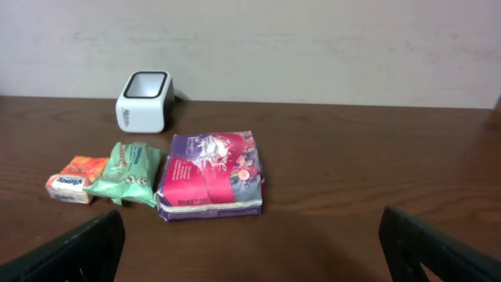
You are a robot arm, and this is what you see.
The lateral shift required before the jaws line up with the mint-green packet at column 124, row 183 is 6.1 inches left.
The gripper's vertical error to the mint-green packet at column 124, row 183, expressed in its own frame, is 4.2 inches down.
